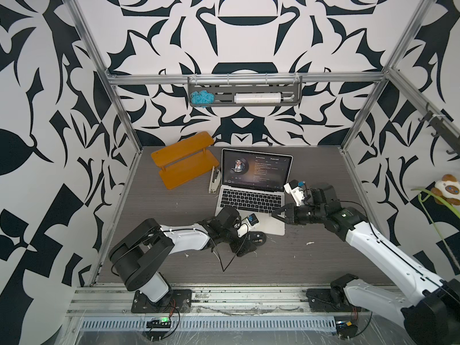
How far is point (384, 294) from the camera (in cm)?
53.7
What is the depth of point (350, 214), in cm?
57.0
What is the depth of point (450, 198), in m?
0.616
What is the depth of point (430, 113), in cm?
69.9
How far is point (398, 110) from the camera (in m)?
0.879
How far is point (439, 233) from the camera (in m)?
0.665
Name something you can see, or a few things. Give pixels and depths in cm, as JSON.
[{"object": "white paper roll", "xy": [269, 99], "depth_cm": 91.5}, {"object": "teal cloth ball", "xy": [204, 98], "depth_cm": 92.1}, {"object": "green hose", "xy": [427, 191], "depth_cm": 68.6}, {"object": "grey stapler", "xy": [216, 174], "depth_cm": 107.6}, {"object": "plush cat toy", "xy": [451, 189], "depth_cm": 61.2}]
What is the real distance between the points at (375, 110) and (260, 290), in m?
0.943
